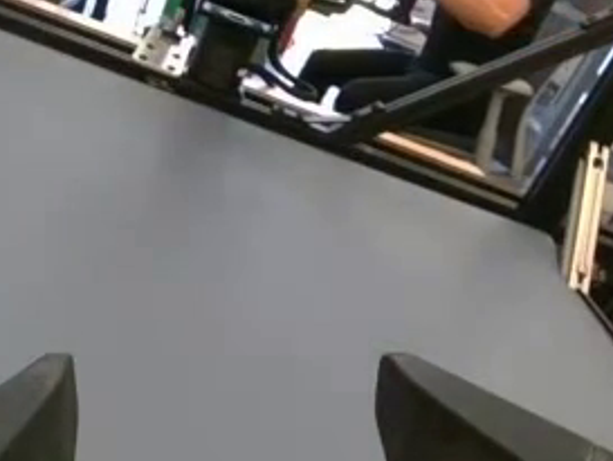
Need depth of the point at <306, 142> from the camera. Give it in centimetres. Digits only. 78.9
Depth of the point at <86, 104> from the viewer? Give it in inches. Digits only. 24.5
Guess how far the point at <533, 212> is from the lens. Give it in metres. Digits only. 0.849
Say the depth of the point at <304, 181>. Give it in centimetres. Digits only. 68.1
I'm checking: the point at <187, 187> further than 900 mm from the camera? No
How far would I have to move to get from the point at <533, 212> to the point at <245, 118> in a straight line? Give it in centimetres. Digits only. 33.0
